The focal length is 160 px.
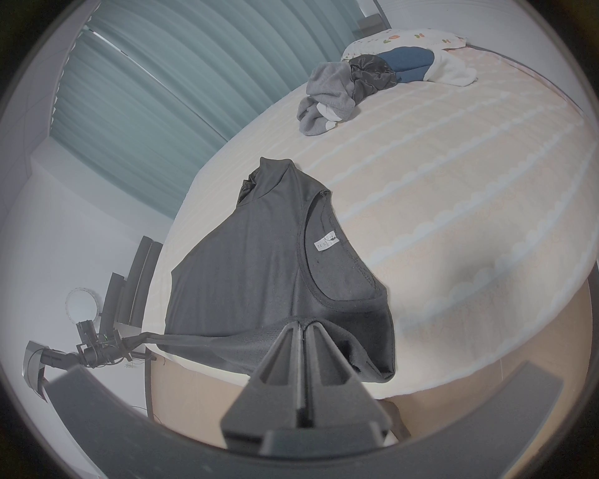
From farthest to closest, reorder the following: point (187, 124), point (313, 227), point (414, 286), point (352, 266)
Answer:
point (187, 124) → point (313, 227) → point (352, 266) → point (414, 286)

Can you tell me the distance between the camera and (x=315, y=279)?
0.659 feet

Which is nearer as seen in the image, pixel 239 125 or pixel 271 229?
pixel 271 229

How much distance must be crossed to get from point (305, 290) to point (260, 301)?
81 millimetres

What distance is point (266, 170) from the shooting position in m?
0.405

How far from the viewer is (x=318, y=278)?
0.199 metres

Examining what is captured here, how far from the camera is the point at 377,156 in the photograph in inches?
9.16

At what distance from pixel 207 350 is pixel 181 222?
82.8 centimetres

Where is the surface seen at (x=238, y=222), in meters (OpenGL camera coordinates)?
(-0.146, 0.043, -0.373)

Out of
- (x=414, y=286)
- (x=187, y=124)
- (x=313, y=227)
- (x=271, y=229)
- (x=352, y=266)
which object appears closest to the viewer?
(x=414, y=286)

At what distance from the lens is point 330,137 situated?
0.328 m

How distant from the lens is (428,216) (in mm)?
155

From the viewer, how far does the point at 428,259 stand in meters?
0.139

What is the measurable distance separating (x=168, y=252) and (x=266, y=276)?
79.8 centimetres

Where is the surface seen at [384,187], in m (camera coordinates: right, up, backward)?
(0.119, 0.073, -0.204)

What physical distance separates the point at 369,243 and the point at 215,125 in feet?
6.086

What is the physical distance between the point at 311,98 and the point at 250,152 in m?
0.330

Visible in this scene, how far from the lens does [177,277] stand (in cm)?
47.3

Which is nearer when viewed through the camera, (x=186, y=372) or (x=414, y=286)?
(x=414, y=286)

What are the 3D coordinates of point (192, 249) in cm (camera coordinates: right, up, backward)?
(-35.9, -3.2, -48.4)

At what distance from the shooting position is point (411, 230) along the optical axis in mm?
162

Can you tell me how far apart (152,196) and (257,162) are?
8.371ft

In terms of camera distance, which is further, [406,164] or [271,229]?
[271,229]
